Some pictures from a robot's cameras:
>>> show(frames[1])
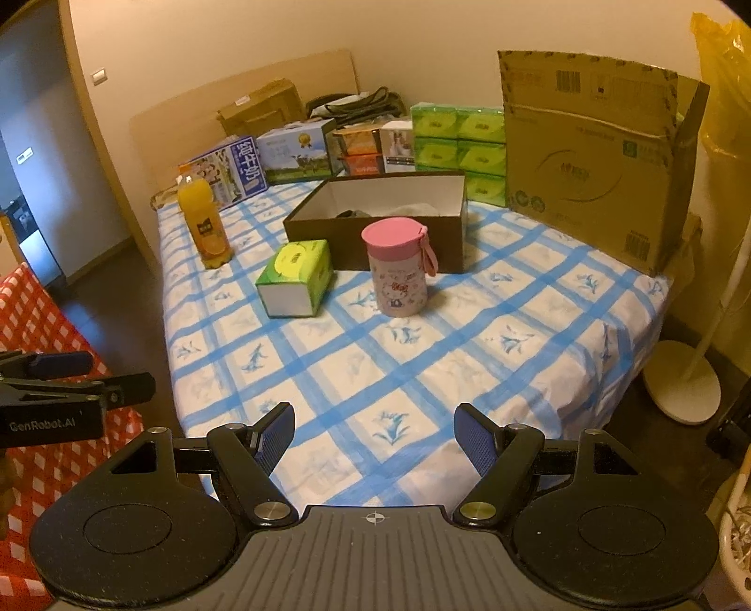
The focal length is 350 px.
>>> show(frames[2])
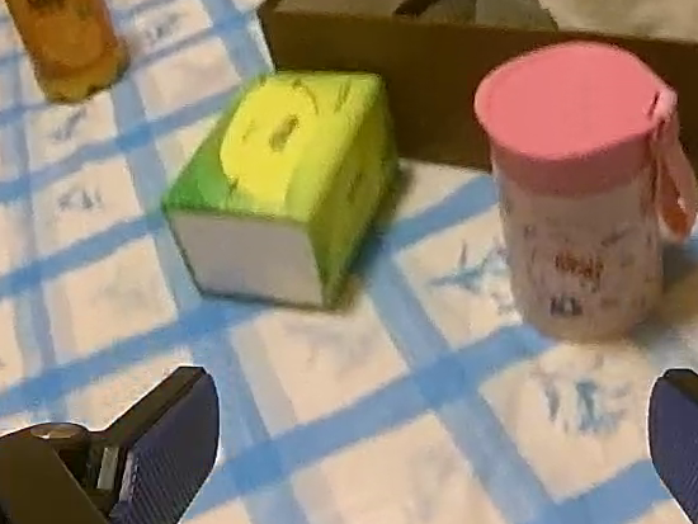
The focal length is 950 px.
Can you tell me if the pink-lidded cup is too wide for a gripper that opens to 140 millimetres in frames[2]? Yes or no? No
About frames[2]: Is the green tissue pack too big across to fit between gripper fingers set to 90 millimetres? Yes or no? Yes
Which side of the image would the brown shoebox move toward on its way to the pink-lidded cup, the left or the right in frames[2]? Right
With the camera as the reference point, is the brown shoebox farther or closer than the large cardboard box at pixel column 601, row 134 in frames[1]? Farther
